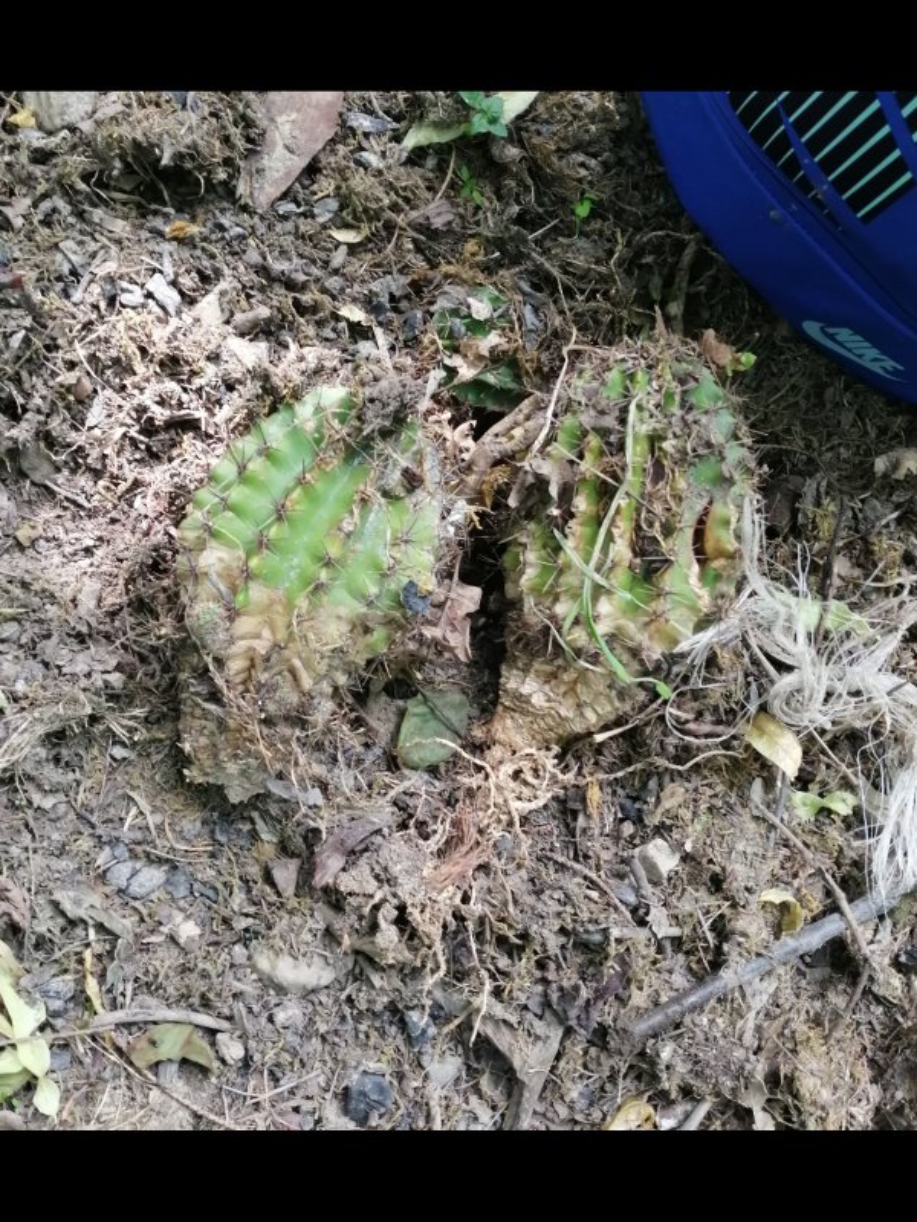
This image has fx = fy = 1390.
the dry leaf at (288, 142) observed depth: 48 centimeters.
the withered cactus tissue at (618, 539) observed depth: 43 centimeters.
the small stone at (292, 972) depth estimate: 43 centimeters.
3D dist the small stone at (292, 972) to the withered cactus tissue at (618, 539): 17 centimeters.
